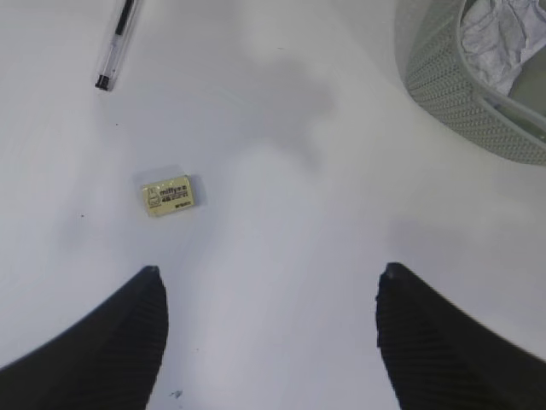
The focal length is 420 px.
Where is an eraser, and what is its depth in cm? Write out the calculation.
Location: (168, 195)
Edges: (144, 202), (191, 190)
Span in the image = sqrt((191 - 144)^2 + (202 - 190)^2) = 49 px
Real span ≈ 3.2 cm
Distance = focal length * real span / span in the image = 420 * 3.2 / 49 = 27.4 cm
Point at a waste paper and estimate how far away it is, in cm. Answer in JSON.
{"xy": [495, 35], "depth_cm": 29.4}
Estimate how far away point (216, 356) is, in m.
0.298
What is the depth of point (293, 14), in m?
0.314
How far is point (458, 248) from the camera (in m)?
0.328
